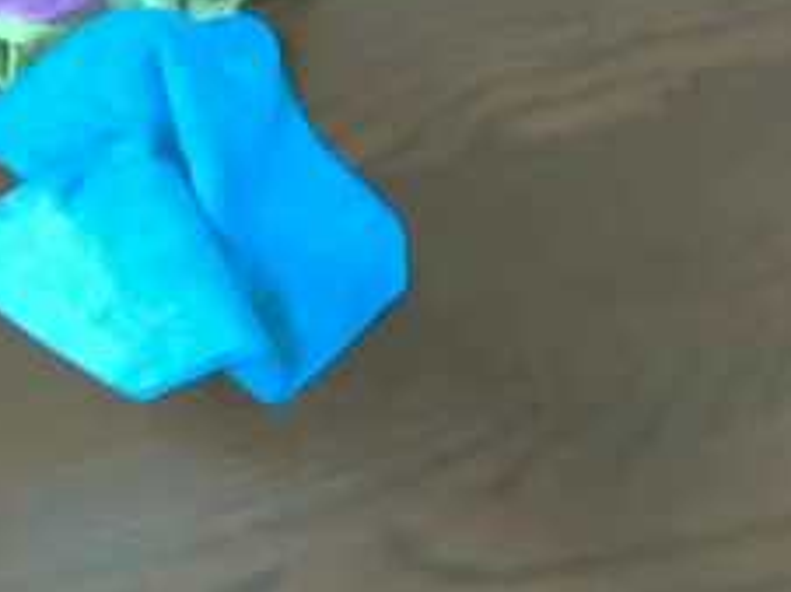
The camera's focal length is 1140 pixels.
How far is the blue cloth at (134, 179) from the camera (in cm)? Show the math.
Physical size ~ 18.8 cm
Edge pixels: (43, 62), (297, 388)
Size in pixels = sqrt((297 - 43)**2 + (388 - 62)**2) = 413 px
Distance from the camera = focal length * physical size / size in pixels = 1140 * 18.8 / 413 = 51.9 cm
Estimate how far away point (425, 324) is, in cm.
53.3
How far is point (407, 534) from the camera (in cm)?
48.7
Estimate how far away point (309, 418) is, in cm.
50.7
